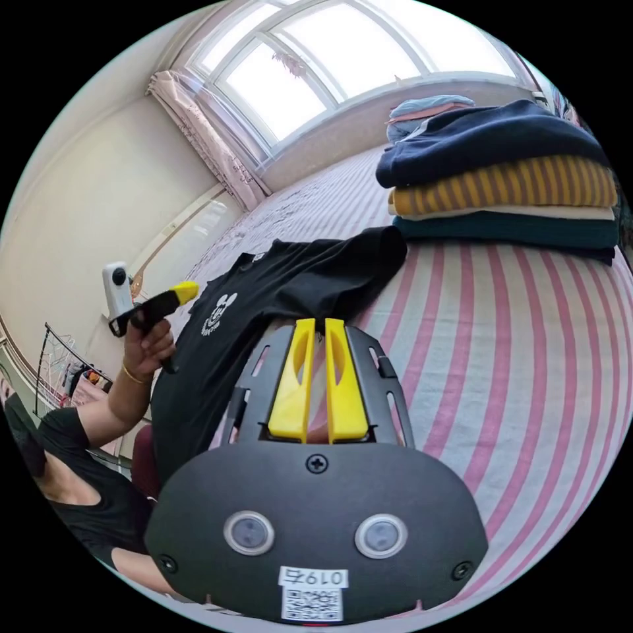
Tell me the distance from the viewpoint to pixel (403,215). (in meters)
That's 0.192m.
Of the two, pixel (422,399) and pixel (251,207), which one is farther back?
Pixel (251,207), it's more distant.
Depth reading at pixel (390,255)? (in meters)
0.224m from the camera.
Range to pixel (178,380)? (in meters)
Somewhere near 0.405m.
